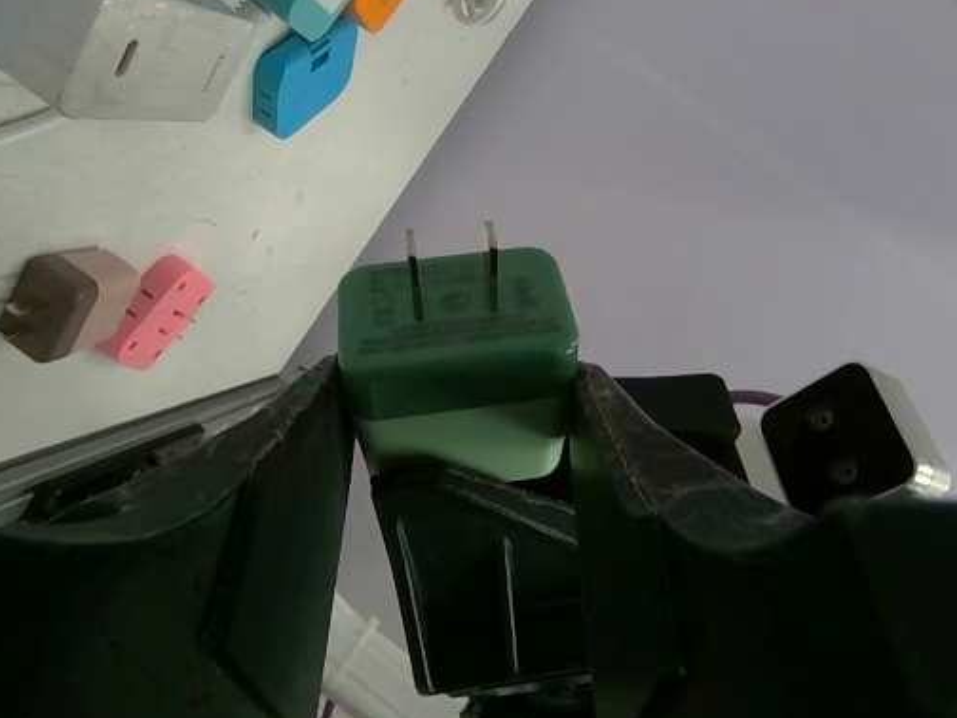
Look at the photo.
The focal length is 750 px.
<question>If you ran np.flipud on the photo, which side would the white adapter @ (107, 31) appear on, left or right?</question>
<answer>left</answer>
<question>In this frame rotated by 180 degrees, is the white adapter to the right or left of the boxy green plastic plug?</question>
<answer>right</answer>
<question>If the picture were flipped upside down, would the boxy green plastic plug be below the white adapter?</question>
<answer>no</answer>
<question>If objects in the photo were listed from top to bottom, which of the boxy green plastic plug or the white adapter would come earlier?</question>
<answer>the white adapter</answer>
